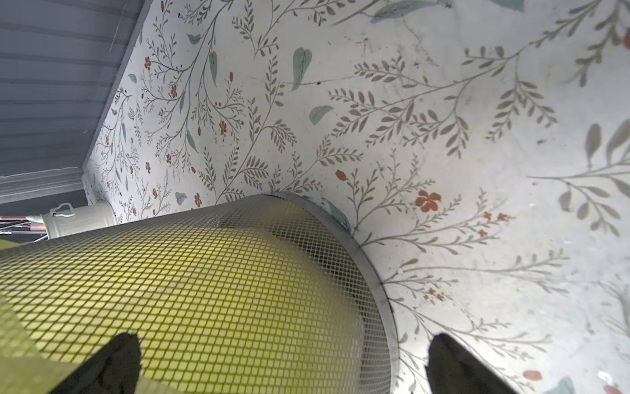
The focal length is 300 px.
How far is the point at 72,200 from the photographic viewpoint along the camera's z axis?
2.367 ft

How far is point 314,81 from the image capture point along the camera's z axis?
22.9cm

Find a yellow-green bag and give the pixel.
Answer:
(242, 289)

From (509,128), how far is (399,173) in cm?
6.3

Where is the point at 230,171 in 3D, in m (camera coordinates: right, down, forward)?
(-0.095, -0.026, 0.317)

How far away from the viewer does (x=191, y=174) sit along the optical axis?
36.7 cm

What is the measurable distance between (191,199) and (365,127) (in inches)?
10.53

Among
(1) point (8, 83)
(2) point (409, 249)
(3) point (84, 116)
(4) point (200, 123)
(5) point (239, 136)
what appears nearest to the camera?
(2) point (409, 249)

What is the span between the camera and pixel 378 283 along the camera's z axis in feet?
0.75

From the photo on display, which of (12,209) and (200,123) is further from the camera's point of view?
(12,209)

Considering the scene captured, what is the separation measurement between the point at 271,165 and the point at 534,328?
0.21 m

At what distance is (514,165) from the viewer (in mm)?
167

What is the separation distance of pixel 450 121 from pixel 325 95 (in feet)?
0.29

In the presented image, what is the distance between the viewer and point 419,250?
208mm

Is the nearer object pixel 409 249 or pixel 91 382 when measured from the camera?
pixel 91 382

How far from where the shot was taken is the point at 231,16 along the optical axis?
0.27m

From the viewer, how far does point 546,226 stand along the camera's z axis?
165mm

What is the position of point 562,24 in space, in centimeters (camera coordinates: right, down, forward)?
(11.2, -7.4, 14.4)
